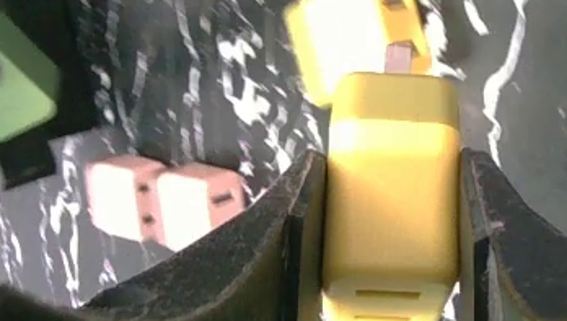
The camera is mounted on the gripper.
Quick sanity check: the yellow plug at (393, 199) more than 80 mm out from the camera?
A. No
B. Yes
B

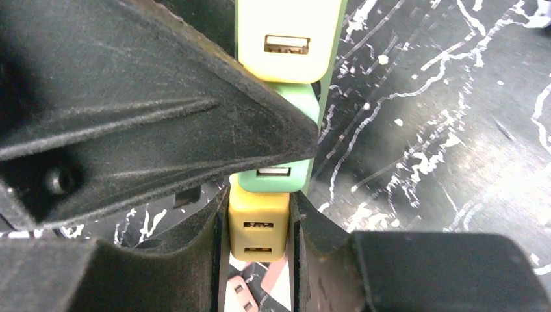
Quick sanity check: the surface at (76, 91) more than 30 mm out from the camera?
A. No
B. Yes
B

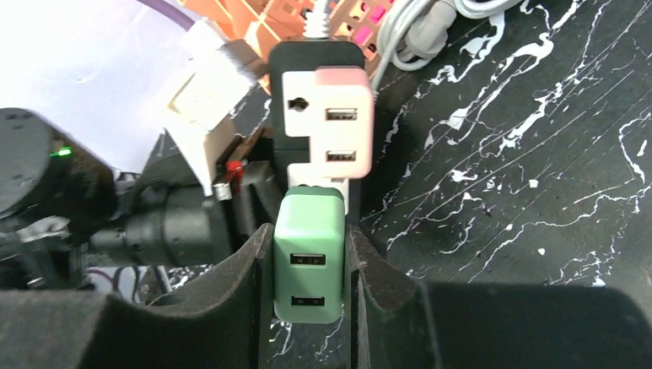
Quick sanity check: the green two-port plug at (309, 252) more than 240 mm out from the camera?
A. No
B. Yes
A

